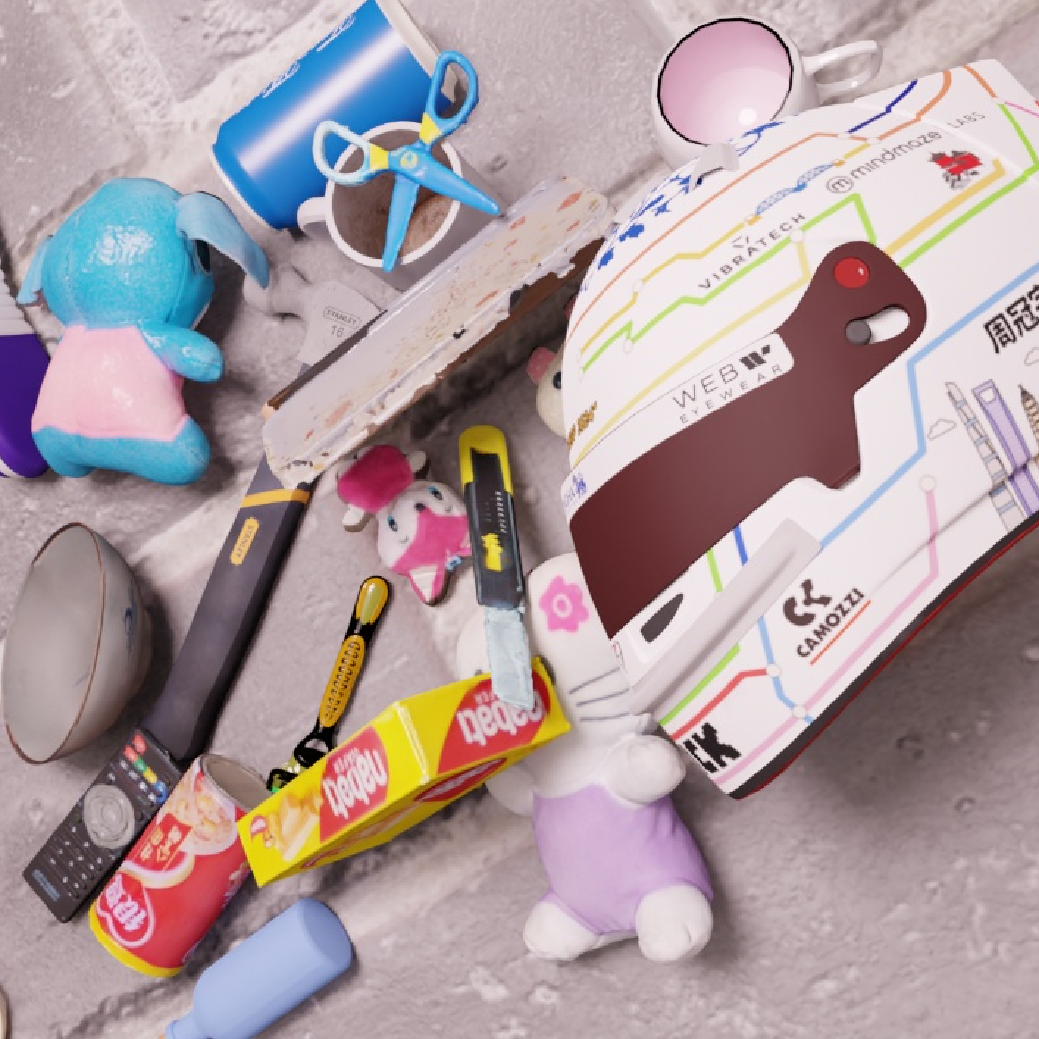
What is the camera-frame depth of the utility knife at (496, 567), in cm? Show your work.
Opposite edges: (480, 424), (514, 707)
True span parallel to the image plane ~ 14.9 cm
Span in pixels = sqrt((514 - 480)**2 + (707 - 424)**2) = 285 px
Focal length ~ 1350 px
Depth = focal length * true span / span in pixels = 1350 * 14.9 / 285 = 70.6 cm
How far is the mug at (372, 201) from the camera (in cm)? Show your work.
Opposite edges: (325, 140), (477, 233)
True span parallel to the image plane ~ 10.5 cm
Span in pixels = sqrt((477 - 325)**2 + (233 - 140)**2) = 178 px
Depth = focal length * true span / span in pixels = 1350 * 10.5 / 178 = 79.6 cm
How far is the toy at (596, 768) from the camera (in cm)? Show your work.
Opposite edges: (562, 554), (661, 963)
True span parallel to the image plane ~ 22.1 cm
Span in pixels = sqrt((661 - 562)**2 + (963 - 554)**2) = 421 px
Depth = focal length * true span / span in pixels = 1350 * 22.1 / 421 = 70.9 cm
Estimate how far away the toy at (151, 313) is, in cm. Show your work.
Opposite edges: (144, 177), (144, 478)
True span parallel to the image plane ~ 19.1 cm
Span in pixels = 478 - 177 = 301 px
Depth = focal length * true span / span in pixels = 1350 * 19.1 / 301 = 85.7 cm
